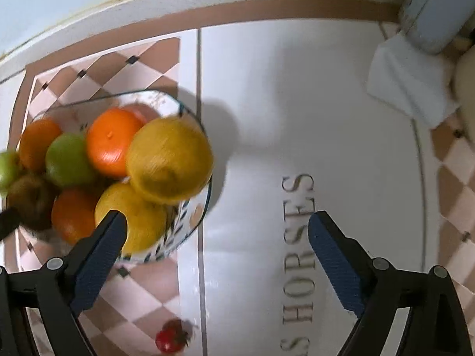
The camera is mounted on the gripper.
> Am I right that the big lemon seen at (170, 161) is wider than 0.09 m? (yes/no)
no
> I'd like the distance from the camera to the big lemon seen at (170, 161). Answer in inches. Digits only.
5.7
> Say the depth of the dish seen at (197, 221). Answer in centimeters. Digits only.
17.9
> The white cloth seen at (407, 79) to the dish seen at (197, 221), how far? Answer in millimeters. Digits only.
248
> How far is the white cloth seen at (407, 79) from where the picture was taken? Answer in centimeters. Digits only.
18.5
